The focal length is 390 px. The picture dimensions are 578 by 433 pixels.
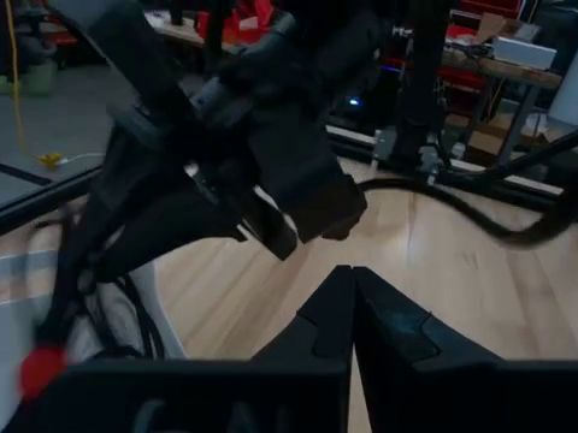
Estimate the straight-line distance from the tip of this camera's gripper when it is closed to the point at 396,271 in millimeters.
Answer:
353

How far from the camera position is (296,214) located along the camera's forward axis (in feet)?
0.602

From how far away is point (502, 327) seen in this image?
38.0 centimetres

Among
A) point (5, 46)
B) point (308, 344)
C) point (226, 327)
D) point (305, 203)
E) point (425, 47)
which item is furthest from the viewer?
point (5, 46)

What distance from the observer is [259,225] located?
241 mm

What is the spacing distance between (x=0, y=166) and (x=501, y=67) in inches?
112.26

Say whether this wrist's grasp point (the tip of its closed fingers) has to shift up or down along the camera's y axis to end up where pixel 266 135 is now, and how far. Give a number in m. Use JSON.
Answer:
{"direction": "up", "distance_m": 0.061}

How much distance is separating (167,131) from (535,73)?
233.3 centimetres

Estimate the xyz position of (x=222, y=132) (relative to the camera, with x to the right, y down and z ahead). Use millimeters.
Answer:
(-32, -41, 195)

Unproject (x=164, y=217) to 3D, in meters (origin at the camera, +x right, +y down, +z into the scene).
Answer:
(-0.064, 0.000, 0.208)

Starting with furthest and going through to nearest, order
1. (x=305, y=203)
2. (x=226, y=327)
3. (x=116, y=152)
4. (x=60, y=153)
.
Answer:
(x=60, y=153)
(x=226, y=327)
(x=116, y=152)
(x=305, y=203)

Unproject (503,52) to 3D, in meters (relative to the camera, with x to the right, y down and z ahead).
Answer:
(1.186, -0.909, 2.054)

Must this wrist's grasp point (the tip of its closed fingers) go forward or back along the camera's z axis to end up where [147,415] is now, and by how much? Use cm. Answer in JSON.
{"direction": "back", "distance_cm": 7.3}

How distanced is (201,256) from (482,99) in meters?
2.860

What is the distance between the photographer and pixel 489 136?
2.876 meters

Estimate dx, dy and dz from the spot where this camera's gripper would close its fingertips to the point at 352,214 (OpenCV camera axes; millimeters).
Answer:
(13, -21, 86)

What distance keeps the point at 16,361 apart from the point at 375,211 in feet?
1.447

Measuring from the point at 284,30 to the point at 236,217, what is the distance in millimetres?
103

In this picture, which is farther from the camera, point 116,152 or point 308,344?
point 116,152

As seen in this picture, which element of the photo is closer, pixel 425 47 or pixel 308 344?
pixel 308 344

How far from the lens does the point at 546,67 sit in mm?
1946

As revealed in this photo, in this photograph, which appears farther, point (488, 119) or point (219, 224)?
point (488, 119)

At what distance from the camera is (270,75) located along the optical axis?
0.656 feet

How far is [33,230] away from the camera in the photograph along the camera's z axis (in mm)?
412

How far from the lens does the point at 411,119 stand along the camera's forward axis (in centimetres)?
67.4

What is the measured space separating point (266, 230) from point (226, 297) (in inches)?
5.53

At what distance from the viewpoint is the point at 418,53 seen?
1.821 ft
